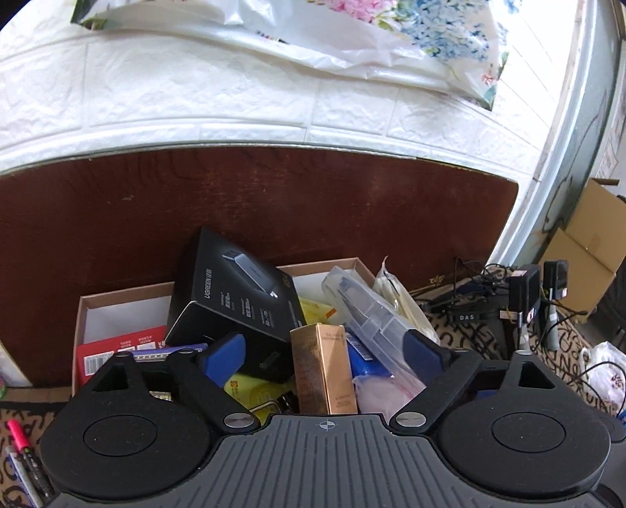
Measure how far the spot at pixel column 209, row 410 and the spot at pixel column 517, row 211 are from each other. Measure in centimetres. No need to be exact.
I get 85 cm.

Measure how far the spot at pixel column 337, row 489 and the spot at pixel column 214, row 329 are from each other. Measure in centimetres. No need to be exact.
I get 14 cm.

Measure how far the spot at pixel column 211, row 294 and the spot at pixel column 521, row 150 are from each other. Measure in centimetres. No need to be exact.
I get 66 cm.

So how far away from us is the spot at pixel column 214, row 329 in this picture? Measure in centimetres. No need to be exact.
It's about 17 cm away.

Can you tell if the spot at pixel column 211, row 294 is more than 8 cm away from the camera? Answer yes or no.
Yes

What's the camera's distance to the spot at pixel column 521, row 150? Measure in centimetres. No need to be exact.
That's 50 cm.

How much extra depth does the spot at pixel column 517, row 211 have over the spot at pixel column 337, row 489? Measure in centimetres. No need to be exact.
Close to 63 cm.

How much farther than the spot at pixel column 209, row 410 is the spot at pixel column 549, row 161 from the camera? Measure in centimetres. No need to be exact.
Depth difference is 53 cm.

